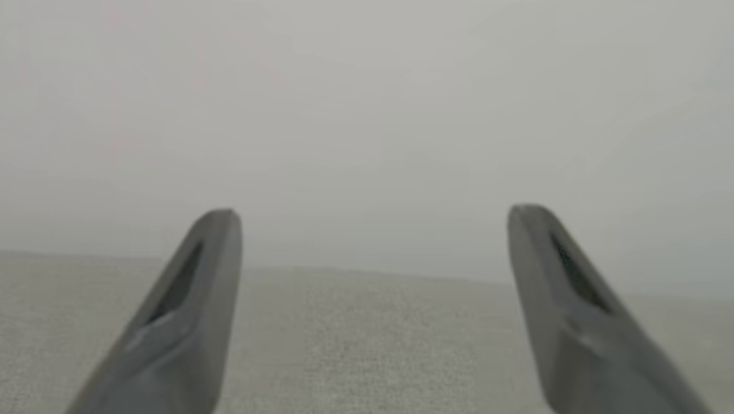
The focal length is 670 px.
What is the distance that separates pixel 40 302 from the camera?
406 millimetres

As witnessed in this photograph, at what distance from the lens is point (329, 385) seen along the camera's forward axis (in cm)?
35.8

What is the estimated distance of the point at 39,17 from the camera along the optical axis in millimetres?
509

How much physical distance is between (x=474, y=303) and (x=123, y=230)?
32.4 centimetres

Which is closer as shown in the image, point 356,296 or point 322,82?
point 356,296

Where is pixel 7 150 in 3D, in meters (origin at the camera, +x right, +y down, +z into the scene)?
(-0.297, -0.048, 0.555)

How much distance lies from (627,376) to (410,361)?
31.8 centimetres

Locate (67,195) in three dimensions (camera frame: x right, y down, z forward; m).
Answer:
(-0.255, -0.012, 0.578)

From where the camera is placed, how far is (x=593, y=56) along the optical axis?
22.86 inches

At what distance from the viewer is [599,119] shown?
0.612 m

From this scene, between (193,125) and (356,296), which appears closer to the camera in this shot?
(356,296)

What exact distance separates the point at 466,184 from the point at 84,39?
34.9cm

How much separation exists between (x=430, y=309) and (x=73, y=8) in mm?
352

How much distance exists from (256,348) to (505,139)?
12.83 inches

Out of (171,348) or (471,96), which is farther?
(471,96)

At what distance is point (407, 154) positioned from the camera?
23.75 inches

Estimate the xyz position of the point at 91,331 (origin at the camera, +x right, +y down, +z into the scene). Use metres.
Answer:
(-0.152, 0.067, 0.382)

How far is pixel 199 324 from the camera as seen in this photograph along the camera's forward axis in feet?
0.271

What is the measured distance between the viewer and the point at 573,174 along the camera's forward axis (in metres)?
0.635

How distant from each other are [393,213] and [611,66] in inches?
9.30

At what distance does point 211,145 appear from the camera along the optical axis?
0.575 metres

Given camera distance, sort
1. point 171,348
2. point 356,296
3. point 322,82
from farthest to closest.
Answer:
point 322,82 → point 356,296 → point 171,348

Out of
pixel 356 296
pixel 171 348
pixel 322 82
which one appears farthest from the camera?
pixel 322 82
